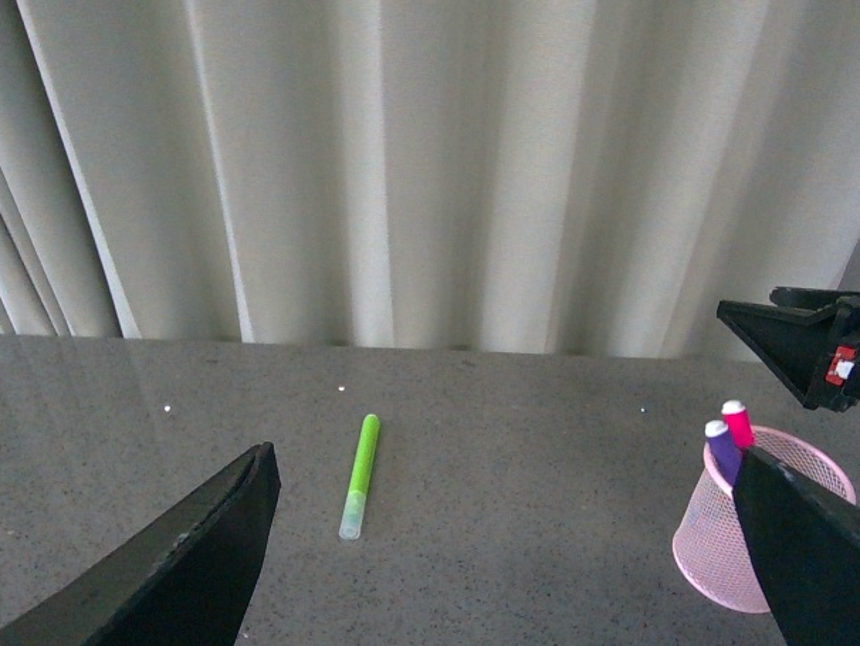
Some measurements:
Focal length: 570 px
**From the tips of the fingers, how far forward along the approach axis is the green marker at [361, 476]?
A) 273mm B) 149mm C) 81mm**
A

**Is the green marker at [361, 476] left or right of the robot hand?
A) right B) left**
B

